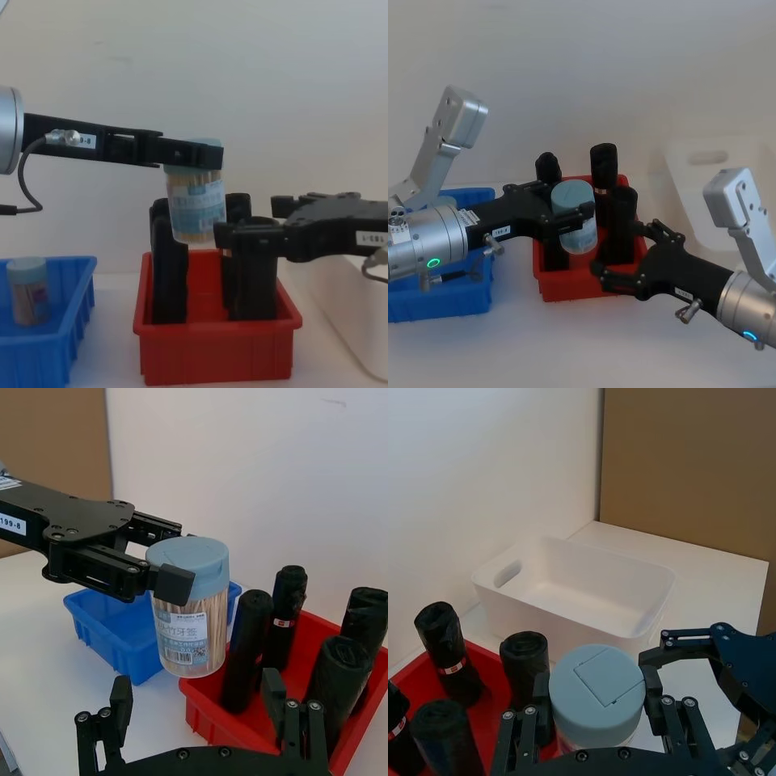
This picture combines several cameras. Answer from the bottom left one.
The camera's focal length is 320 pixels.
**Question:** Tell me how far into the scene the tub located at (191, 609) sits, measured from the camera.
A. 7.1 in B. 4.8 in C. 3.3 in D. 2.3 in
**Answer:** A.

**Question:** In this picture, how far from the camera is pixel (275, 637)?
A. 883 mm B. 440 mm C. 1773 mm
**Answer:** B.

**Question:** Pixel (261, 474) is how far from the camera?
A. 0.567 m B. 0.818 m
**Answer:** A.

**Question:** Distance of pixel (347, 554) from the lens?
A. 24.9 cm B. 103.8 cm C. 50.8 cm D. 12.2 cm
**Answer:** C.

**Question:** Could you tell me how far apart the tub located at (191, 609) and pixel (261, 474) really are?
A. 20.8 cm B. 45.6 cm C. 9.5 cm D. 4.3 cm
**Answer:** B.

